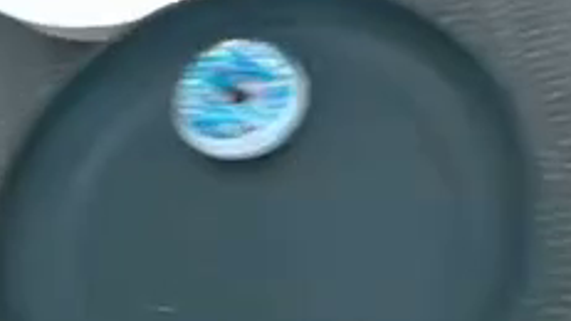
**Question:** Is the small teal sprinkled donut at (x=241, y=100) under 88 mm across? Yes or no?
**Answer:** Yes.

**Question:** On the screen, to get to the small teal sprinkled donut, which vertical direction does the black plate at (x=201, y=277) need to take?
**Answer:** Up.

